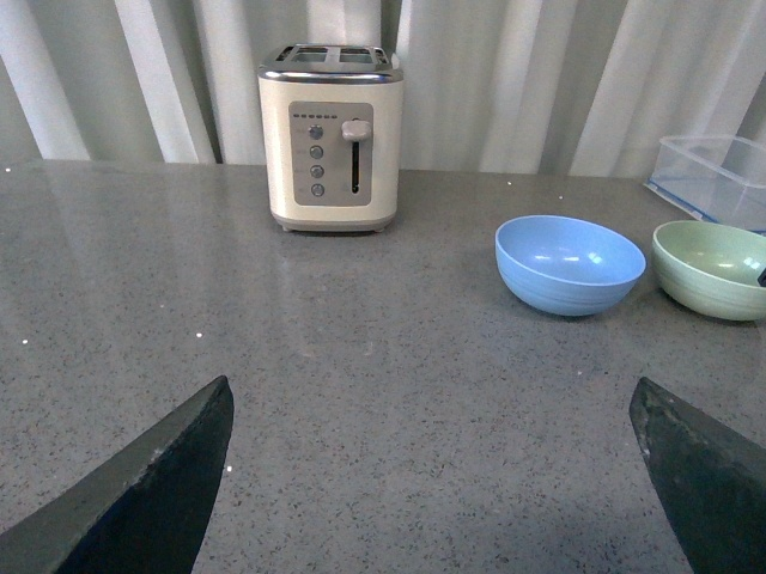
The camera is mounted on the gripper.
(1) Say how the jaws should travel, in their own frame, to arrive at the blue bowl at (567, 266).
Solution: right 18.1 cm, down 15.0 cm, forward 35.9 cm
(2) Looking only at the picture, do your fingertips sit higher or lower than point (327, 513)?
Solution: higher
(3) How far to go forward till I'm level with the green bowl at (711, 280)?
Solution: 28.1 cm
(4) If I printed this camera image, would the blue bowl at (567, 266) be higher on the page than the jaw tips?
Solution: yes
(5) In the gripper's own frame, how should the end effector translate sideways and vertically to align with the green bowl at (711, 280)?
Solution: right 27.5 cm, down 12.4 cm
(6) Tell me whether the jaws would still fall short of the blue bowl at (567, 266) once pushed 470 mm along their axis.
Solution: no
